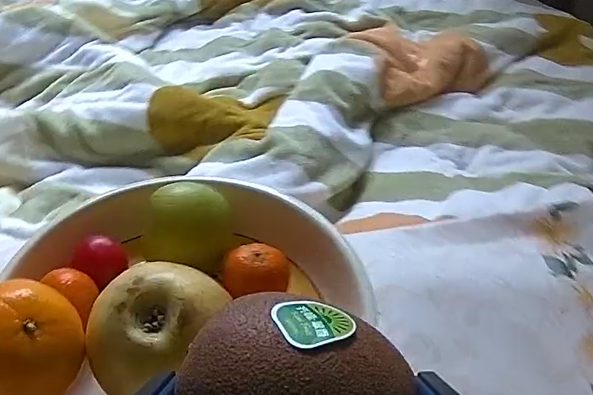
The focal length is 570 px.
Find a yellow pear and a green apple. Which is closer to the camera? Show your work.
Yellow pear: pixel (151, 328), depth ≈ 22.3 cm
Green apple: pixel (190, 217), depth ≈ 28.4 cm
Compare the depths: 22.3 < 28.4
Closer to the camera: yellow pear
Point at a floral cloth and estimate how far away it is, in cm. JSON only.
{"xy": [553, 328], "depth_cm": 29.1}
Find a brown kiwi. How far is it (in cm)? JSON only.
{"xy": [297, 389], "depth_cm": 11.3}
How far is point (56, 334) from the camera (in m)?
0.222
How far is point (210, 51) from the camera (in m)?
0.889
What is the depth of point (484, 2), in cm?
101.7
